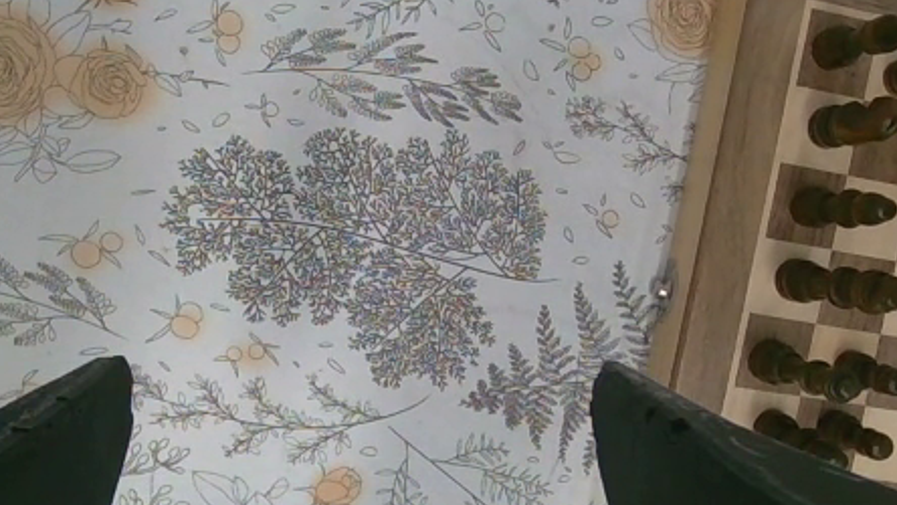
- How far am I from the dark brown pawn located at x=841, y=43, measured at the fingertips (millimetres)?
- Approximately 263 mm.
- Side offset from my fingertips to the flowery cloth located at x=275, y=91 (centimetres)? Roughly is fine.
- Left: 4 cm.
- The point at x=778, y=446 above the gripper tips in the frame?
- No.
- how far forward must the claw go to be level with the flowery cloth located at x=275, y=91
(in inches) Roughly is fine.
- Approximately 7 in.
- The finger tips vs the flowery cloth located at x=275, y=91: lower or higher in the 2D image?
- Lower.
